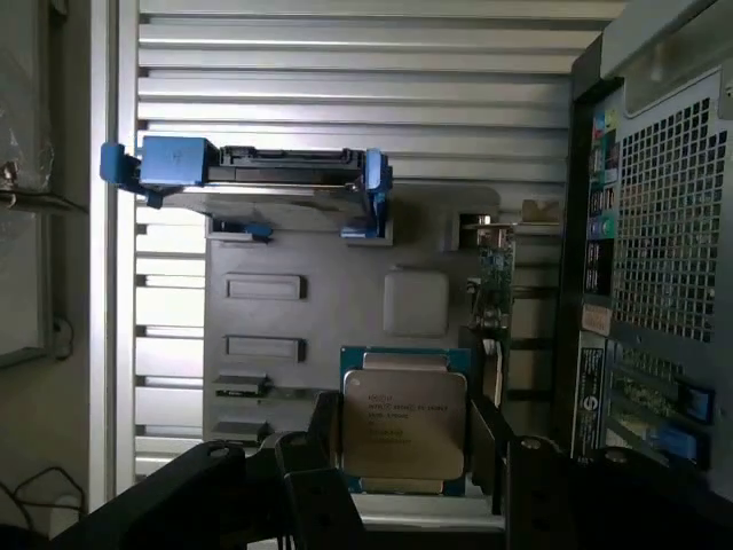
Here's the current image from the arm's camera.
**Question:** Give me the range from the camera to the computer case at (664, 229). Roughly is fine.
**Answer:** 23 cm

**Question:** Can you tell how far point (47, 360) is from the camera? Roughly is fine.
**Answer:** 121 cm

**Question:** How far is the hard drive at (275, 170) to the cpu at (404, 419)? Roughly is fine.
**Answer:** 11 cm

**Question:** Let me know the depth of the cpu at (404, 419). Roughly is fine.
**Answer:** 14 cm

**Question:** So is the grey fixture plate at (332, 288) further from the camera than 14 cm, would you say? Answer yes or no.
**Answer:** yes

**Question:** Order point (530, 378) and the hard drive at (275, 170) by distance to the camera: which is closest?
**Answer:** the hard drive at (275, 170)

